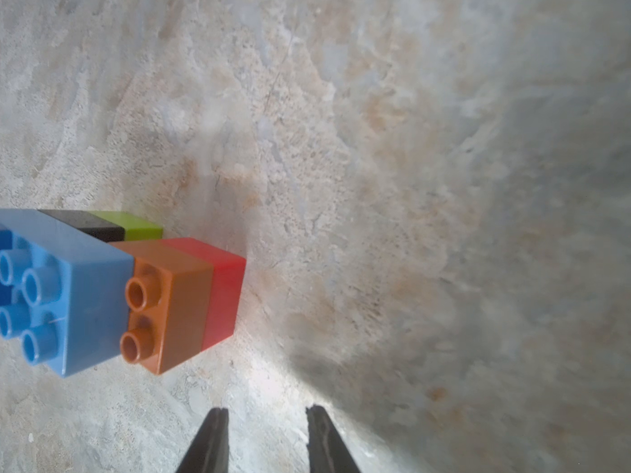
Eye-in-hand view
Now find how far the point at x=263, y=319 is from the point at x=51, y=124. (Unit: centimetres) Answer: 17.8 centimetres.
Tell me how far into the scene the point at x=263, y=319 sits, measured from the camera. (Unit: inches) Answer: 4.6 inches.
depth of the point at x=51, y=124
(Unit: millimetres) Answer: 165 millimetres.
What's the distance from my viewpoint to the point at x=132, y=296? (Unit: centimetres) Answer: 8.1 centimetres.
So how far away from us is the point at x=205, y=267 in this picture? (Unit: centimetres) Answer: 9.5 centimetres.
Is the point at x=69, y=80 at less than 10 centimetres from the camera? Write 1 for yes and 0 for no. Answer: 0
